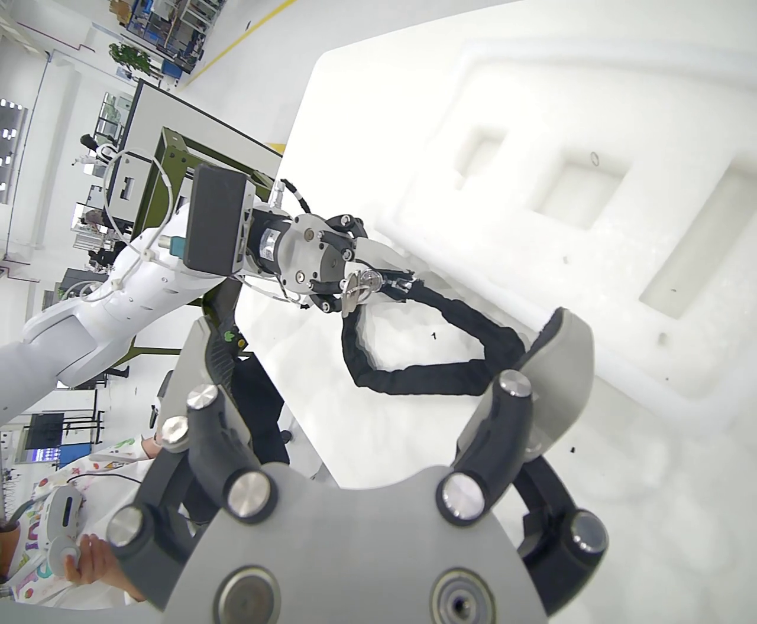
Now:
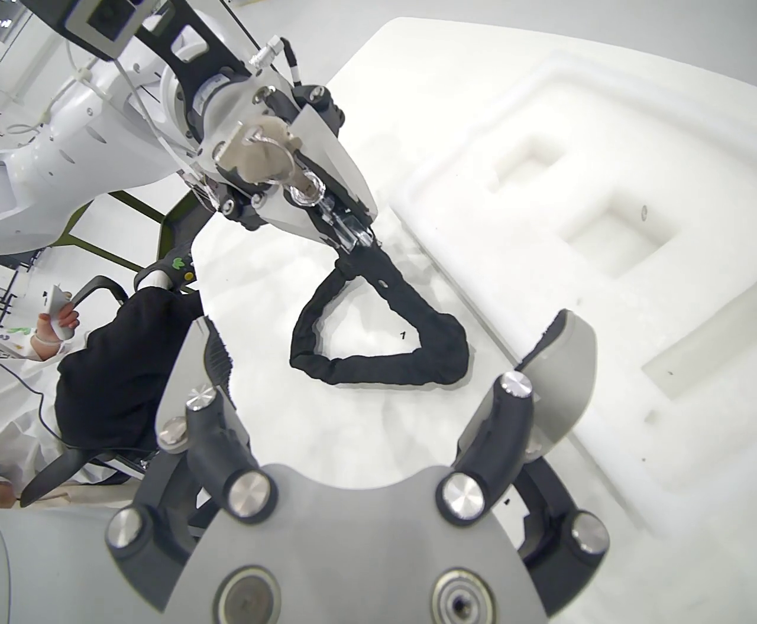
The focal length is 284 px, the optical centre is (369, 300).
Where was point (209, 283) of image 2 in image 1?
[260, 343]
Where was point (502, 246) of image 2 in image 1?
[484, 234]
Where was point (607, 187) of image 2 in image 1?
[556, 146]
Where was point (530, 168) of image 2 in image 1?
[485, 151]
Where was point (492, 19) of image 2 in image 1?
out of view
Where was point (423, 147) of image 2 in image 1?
[390, 165]
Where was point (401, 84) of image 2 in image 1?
[351, 114]
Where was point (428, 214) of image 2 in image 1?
[413, 228]
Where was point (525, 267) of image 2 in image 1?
[509, 246]
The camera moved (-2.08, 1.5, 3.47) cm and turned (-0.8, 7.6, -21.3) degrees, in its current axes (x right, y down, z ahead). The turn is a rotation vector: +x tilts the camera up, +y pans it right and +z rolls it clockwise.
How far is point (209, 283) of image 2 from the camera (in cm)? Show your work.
Match in image 1: (260, 343)
Lens distortion: small
Without the rotation = (260, 343) rotated by (0.8, -7.6, 21.3) degrees = (207, 289)
Disparity in y = 289 - 283 = 6 px, too small to triangulate
Estimated depth ≈ 49.2 cm
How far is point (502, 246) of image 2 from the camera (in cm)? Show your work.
Match in image 1: (484, 234)
Lens distortion: small
Without the rotation = (484, 234) rotated by (0.8, -7.6, 21.3) degrees = (459, 271)
Disparity in x = 459 - 502 = -43 px
Pixels from centre = 459 - 369 = 90 px
Depth = (focal length · move right - pixels from centre · move ahead) / disparity = (284 · (-2.08) - 90 · 3.47) / (-43) = (-590.72 - 312.3) / (-43) = -903.02 / (-43) = 21.0 cm
